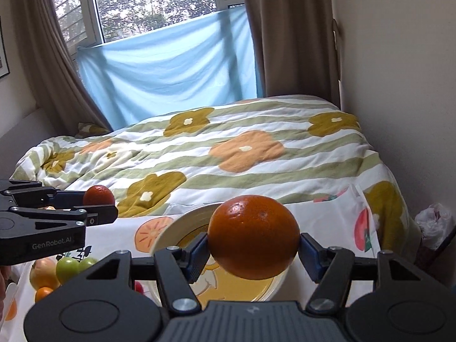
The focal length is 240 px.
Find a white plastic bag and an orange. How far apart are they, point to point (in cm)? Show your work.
White plastic bag: pixel (433, 221), depth: about 59.3 cm
Orange: pixel (254, 234), depth: about 12.0 cm
Difference in the image plane: about 60.8 cm
Depth difference = 59.3 - 12.0 = 47.3 cm
Total distance = sqrt(difference in the image plane^2 + depth difference^2) = sqrt(60.8^2 + 47.3^2) = 77.0 cm
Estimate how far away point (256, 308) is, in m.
0.056
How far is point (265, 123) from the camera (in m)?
1.062
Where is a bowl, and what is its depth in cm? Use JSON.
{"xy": [215, 284], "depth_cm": 29.7}
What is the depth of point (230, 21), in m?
1.270
